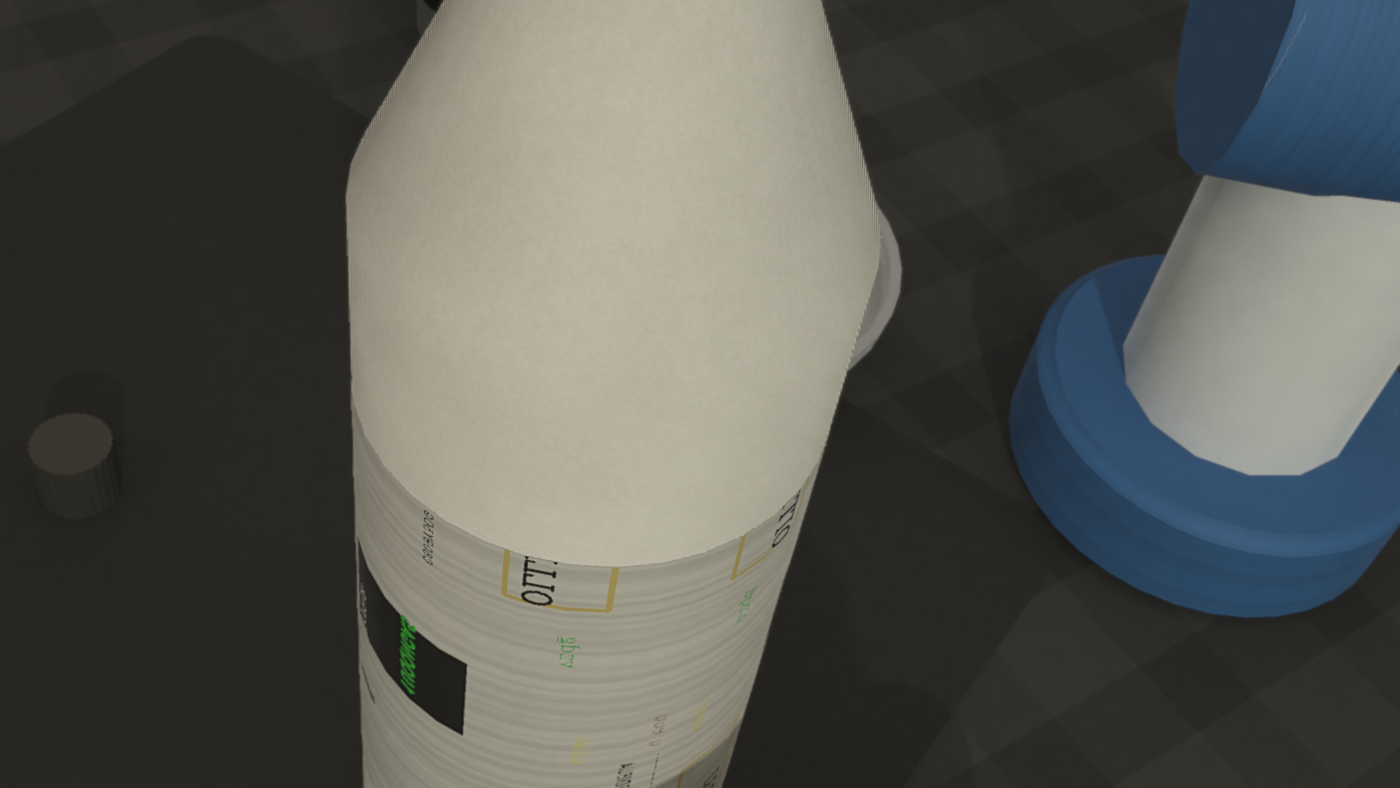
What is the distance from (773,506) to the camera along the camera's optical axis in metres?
0.247

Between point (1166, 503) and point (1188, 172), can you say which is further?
point (1188, 172)

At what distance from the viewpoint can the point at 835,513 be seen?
44.4 cm

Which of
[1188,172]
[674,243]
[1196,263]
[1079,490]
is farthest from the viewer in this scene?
[1188,172]

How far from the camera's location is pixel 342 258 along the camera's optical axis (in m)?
0.481

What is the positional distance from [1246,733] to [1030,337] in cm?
13.7

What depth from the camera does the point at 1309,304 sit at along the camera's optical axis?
38.3cm

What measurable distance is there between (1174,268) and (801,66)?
237mm

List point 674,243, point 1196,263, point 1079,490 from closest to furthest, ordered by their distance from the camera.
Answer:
point 674,243, point 1196,263, point 1079,490

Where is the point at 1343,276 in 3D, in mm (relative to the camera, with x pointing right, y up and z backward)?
(145, 26, -375)

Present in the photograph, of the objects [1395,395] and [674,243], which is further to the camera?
[1395,395]

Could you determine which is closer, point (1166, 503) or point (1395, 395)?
point (1166, 503)

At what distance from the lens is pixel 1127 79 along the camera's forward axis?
593 mm

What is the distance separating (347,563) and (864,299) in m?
0.220

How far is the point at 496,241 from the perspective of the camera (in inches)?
8.10

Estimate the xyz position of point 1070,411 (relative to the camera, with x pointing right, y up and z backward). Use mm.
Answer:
(96, -5, -432)

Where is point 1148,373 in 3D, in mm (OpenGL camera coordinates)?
(116, 5, -431)

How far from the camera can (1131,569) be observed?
0.433 meters

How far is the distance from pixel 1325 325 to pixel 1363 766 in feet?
0.375

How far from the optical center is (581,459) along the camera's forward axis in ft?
0.723

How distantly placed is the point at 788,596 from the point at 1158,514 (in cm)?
9.5

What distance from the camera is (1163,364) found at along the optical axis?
42.4 cm

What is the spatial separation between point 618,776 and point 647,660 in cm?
3.7
